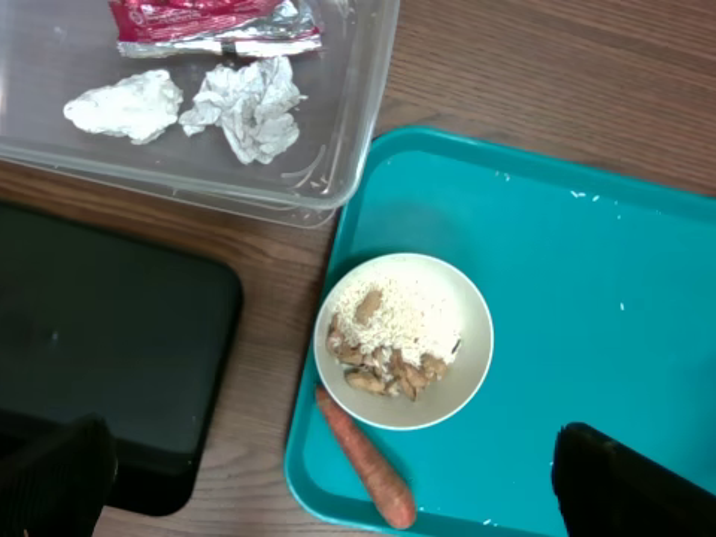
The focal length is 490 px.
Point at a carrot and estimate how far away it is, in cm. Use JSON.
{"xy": [388, 491], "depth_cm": 35.2}
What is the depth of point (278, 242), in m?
0.357
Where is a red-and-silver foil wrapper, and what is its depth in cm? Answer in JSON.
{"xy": [252, 29], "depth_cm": 30.3}
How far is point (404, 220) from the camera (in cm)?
35.9
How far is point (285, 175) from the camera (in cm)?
34.6
